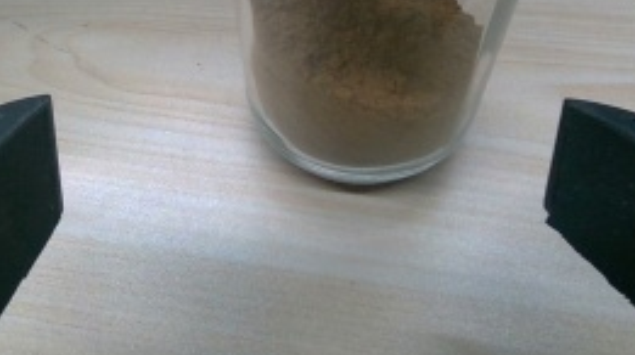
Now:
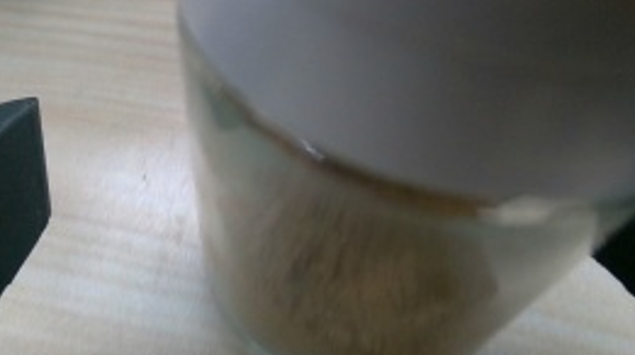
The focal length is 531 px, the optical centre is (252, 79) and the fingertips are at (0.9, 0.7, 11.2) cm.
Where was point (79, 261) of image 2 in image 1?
[152, 119]
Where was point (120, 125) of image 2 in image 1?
[178, 30]
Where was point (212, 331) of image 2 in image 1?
[257, 160]
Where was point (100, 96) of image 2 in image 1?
[160, 12]
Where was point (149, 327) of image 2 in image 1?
[208, 158]
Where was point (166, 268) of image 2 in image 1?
[221, 122]
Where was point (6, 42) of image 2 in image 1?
out of view
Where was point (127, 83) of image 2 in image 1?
[181, 2]
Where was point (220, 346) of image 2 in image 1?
[263, 168]
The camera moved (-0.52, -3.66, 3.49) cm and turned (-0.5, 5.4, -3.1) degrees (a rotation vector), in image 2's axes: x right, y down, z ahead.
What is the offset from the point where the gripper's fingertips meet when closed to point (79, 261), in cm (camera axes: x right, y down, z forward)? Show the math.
Match in image 1: (152, 119)
Lens distortion: small
With the camera's turn undone = (152, 119) rotated by (0.5, -5.4, 3.1) degrees = (97, 108)
Shift in y = 108 − 261 = -153 px
Pixels from centre = 108 − 79 = 29 px
Depth = (focal length × move down − pixels from centre × move ahead) / shift = (531 × (-3.66) − 29 × 3.49) / (-153) = (-1943.46 − 101.21) / (-153) = -2044.67 / (-153) = 13.4 cm
Right of the camera = (x − centre x) × depth / focal length = (79 − 252) × 13.4 / 531 = -4.4 cm
Down from the camera = (y − centre y) × depth / focal length = (261 − 79) × 13.4 / 531 = 4.6 cm
From the fingertips = (right, down, depth) − fingertips = (-4.4, 4.6, 13.4) − (0.9, 0.7, 11.2) = (-5.3, 3.9, 2.2) cm
Would closing now pinch that exact spot? no
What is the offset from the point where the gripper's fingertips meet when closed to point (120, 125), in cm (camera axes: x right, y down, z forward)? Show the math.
Match in image 1: (178, 30)
Lens distortion: small
With the camera's turn undone = (178, 30) rotated by (0.5, -5.4, 3.1) degrees = (129, 19)
Shift in y = 19 − 125 = -106 px
Pixels from centre = 19 − 79 = -60 px
Depth = (focal length × move down − pixels from centre × move ahead) / shift = (531 × (-3.66) − (-60) × 3.49) / (-106) = (-1943.46 − (-209.4)) / (-106) = -1734.06 / (-106) = 16.4 cm
Right of the camera = (x − centre x) × depth / focal length = (120 − 252) × 16.4 / 531 = -4.1 cm
Down from the camera = (y − centre y) × depth / focal length = (125 − 79) × 16.4 / 531 = 1.4 cm
From the fingertips = (right, down, depth) − fingertips = (-4.1, 1.4, 16.4) − (0.9, 0.7, 11.2) = (-5.0, 0.7, 5.2) cm
Would closing now pinch that exact spot? no
